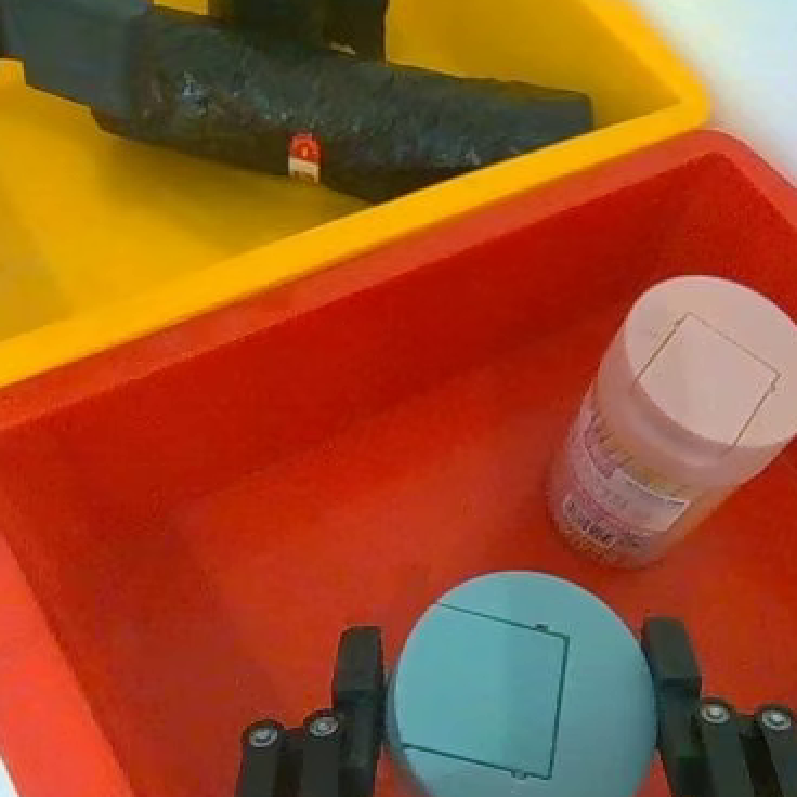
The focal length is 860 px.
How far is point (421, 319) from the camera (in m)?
0.233
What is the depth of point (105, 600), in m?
0.226
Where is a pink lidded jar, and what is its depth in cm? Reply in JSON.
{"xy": [676, 416], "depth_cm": 19.1}
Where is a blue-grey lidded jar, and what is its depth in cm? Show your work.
Location: (518, 711)
Endpoints: (386, 701), (652, 701)
Size in the image = 652 - 386 = 266 px
Physical size ≈ 4.8 cm
Depth = focal length * physical size / size in the image = 860 * 4.8 / 266 = 15.5 cm
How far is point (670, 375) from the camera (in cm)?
19.5
